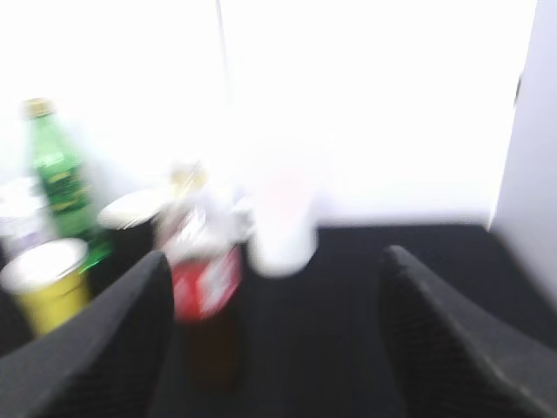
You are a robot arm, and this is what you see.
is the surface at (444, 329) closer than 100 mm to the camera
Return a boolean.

true

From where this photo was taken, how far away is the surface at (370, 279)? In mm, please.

about 597 mm

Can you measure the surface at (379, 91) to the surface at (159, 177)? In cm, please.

about 39.8 cm

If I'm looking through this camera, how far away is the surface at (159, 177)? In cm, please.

about 75.1 cm

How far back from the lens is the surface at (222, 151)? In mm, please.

about 720 mm

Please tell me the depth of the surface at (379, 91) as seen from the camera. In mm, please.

about 652 mm

